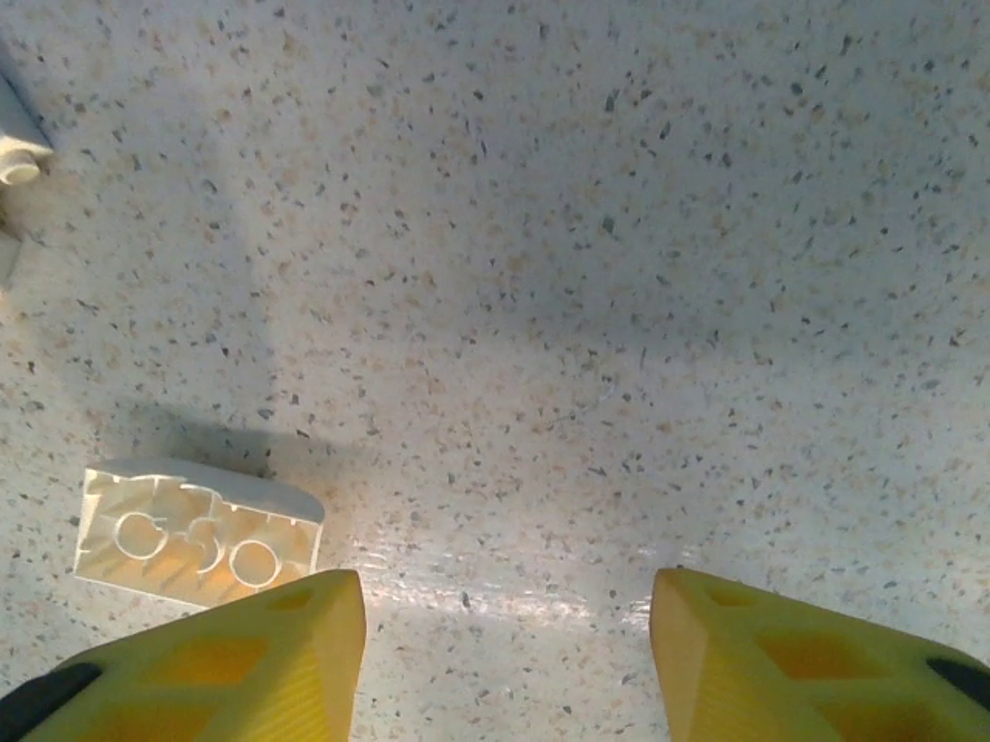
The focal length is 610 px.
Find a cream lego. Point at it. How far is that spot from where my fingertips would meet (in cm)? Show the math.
Where the fingertips would meet: pixel (506, 602), depth ≈ 9.3 cm
Cream lego: pixel (203, 530), depth ≈ 15.9 cm
Ahead = object depth − fingertip depth = 15.9 − 9.3 = 6.6 cm
Right of the fingertips ≈ -7.9 cm
Down from the fingertips ≈ 0.6 cm
Total distance = √(ahead² + right² + down²) = √(6.6² + (-7.9)² + 0.6²) = 10.3 cm
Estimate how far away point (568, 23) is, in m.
0.156
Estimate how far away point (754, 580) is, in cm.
17.5
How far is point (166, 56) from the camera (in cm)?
16.2
